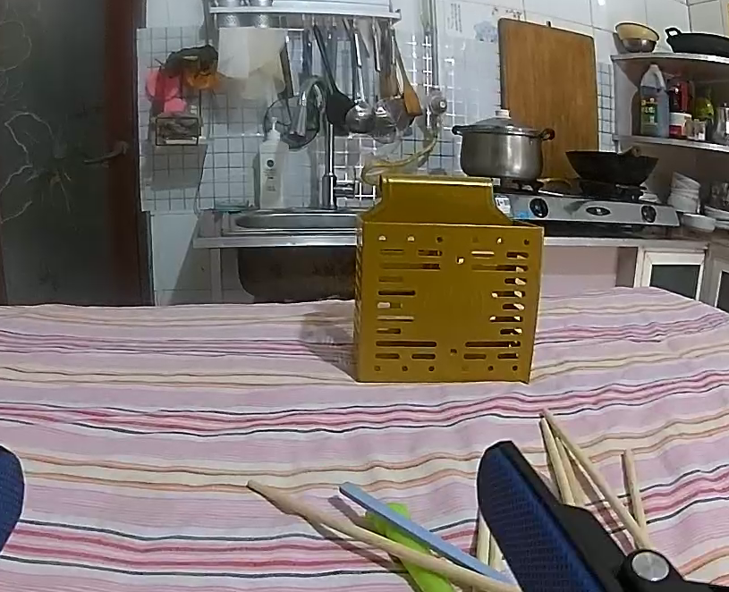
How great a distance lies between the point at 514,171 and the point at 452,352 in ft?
3.731

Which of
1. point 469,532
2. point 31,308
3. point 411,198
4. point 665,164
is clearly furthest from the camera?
point 665,164

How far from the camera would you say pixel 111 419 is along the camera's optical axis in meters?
0.345

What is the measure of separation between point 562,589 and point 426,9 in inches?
75.66

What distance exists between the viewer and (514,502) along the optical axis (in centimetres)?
9.4

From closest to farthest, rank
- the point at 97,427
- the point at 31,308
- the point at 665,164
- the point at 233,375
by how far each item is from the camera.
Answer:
the point at 97,427 → the point at 233,375 → the point at 31,308 → the point at 665,164

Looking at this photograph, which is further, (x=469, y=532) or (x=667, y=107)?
(x=667, y=107)

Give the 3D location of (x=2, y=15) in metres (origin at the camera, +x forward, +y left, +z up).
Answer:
(1.366, 1.149, 0.956)

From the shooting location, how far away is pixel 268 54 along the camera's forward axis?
1.495m

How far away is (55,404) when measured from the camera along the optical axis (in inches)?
13.90

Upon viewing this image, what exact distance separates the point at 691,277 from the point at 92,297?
1966mm

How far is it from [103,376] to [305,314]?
0.238m

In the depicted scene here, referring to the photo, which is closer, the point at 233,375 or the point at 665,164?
the point at 233,375

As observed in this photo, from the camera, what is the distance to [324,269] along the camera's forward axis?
1.306 metres

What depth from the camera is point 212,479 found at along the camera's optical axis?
0.973ft

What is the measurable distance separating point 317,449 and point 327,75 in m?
1.482

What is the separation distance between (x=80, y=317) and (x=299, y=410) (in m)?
0.309

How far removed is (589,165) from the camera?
1.624 meters

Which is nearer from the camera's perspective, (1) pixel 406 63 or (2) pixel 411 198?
(2) pixel 411 198

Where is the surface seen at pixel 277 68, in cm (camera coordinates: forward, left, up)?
(152.4, 23.5, 67.4)

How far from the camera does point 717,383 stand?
1.425ft

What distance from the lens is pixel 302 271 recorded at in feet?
4.255

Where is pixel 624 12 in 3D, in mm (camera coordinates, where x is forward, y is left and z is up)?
(1906, -1150, 1146)
